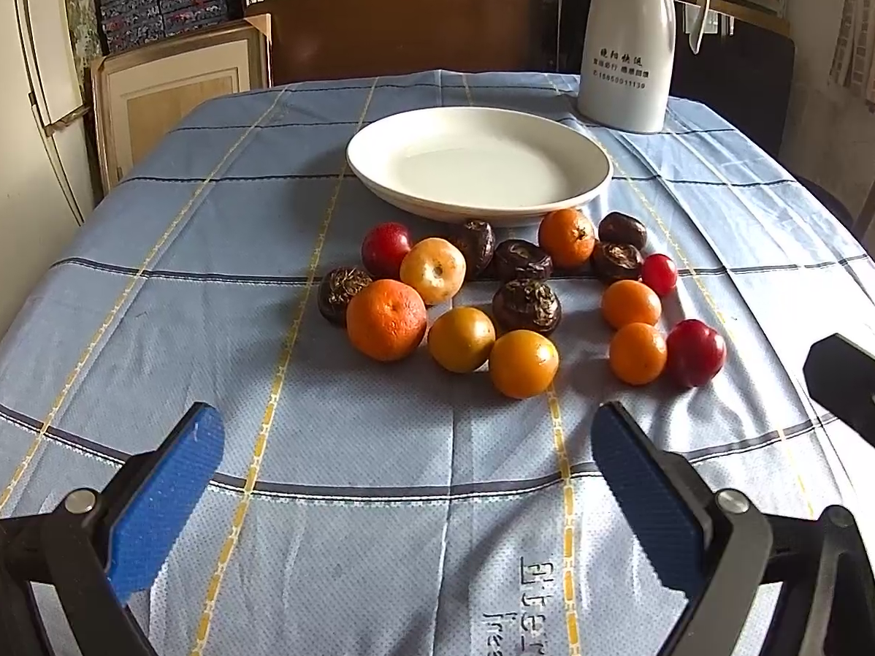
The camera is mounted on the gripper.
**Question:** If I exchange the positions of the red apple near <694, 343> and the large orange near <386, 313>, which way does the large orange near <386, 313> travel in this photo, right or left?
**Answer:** right

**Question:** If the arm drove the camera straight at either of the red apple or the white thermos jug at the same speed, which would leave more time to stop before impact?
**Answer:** the white thermos jug

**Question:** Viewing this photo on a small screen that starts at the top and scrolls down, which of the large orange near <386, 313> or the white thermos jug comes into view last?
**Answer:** the large orange

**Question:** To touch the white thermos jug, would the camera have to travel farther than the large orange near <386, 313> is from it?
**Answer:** yes

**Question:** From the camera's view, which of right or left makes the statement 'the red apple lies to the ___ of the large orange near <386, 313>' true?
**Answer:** right

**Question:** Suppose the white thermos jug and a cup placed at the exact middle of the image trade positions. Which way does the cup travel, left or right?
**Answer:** right

